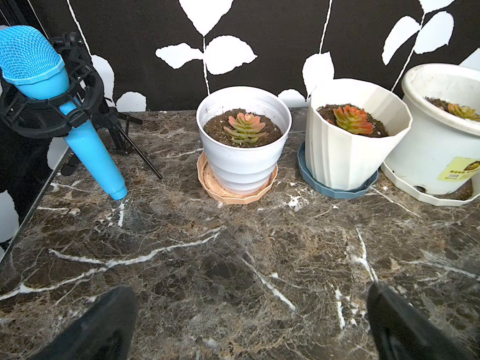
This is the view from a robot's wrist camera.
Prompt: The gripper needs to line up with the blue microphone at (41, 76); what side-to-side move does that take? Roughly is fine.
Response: Looks like 19 centimetres to the left.

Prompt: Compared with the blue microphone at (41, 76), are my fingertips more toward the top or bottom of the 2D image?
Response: The fingertips are closer to the bottom edge than the blue microphone at (41, 76).

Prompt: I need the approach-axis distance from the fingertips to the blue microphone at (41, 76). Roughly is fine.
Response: Approximately 17 centimetres.

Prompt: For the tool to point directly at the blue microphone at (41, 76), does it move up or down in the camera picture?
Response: Up, in the image.

